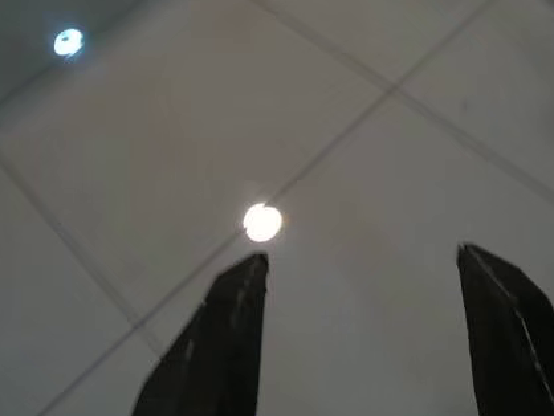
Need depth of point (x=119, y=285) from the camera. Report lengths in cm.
85.3 centimeters
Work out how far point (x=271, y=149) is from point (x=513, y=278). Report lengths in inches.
32.6 inches
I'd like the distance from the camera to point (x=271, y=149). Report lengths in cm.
91.0 centimeters
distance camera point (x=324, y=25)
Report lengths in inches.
39.7 inches
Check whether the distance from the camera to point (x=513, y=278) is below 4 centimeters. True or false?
False
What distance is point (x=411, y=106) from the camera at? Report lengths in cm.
88.5 centimeters
